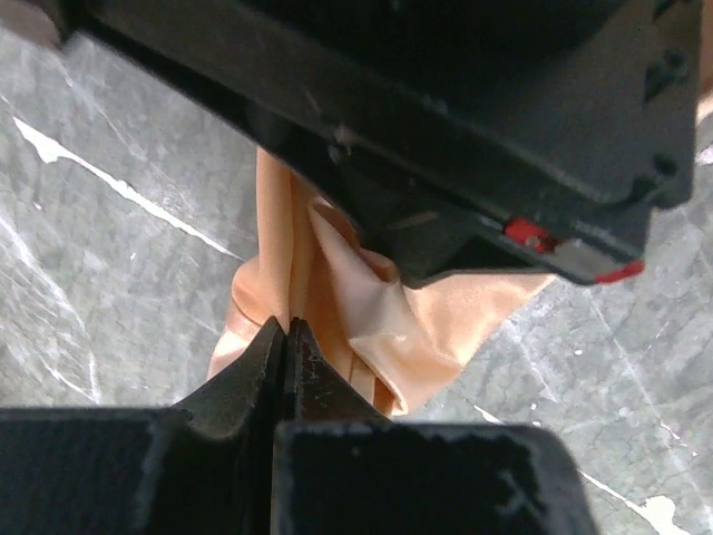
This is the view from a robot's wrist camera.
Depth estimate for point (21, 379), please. It's about 224mm away.
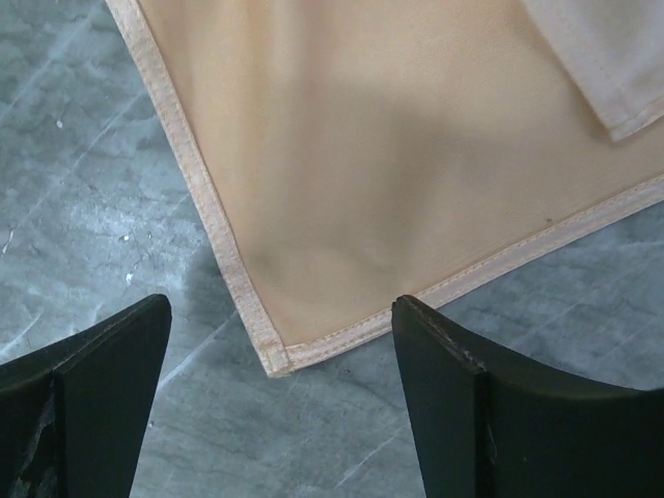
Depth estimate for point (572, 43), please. It's about 138mm away.
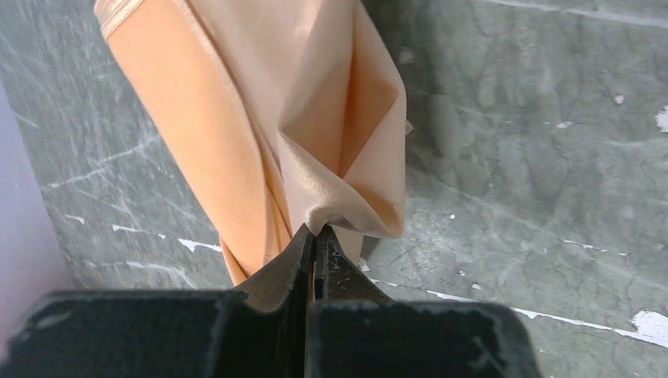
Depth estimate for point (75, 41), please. It's about 291mm away.
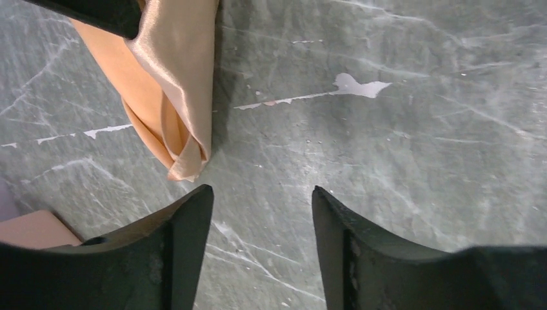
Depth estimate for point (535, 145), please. It's about 149mm away.
